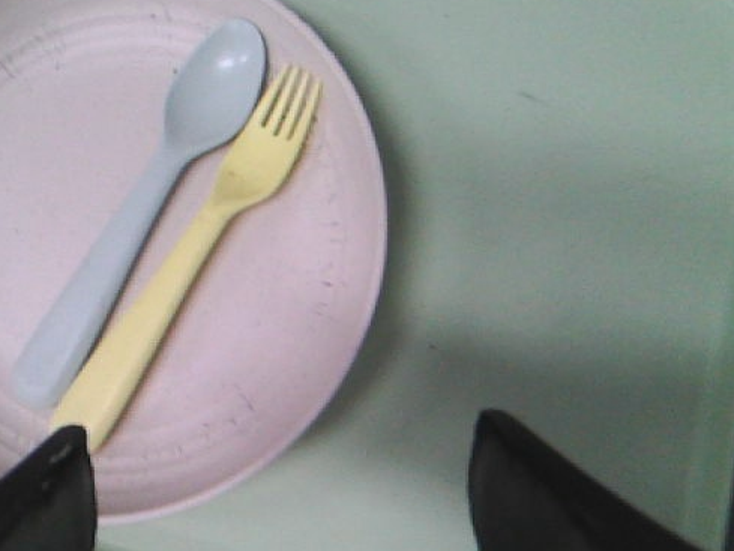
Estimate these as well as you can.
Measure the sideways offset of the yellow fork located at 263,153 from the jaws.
10 mm left.
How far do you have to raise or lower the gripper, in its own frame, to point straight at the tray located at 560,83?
40 mm up.
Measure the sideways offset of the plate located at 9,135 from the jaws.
110 mm left.
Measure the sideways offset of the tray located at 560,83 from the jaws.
100 mm right.
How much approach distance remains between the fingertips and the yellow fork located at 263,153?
171 mm.
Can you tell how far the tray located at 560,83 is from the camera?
275 mm.
